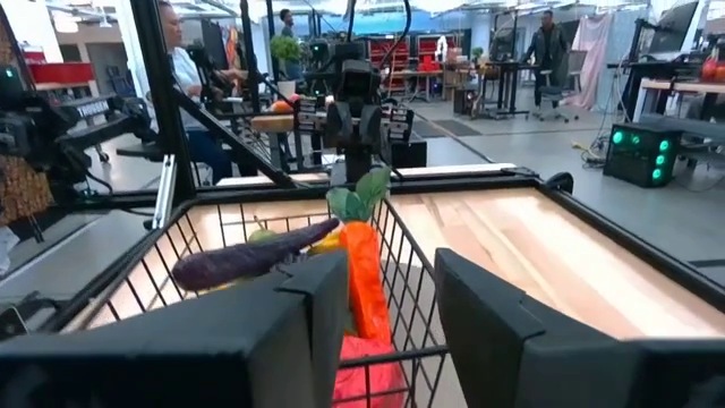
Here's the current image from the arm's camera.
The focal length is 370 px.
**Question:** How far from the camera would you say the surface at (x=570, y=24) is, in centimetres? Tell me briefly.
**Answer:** Seen from the camera, the surface at (x=570, y=24) lies at a depth of 505.0 centimetres.

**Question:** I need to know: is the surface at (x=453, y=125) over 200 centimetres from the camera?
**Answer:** yes

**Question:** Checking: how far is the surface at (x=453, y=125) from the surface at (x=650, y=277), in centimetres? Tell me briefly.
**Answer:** Measured in 3D, the distance from the surface at (x=453, y=125) to the surface at (x=650, y=277) is 537.9 centimetres.

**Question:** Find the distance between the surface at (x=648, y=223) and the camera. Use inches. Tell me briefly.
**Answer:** In this image, the depth of the surface at (x=648, y=223) is roughly 102.2 inches.

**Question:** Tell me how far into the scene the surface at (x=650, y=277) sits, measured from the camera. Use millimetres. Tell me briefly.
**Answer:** The surface at (x=650, y=277) sits 446 millimetres from the camera.

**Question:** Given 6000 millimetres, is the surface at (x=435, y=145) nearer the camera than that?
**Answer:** yes

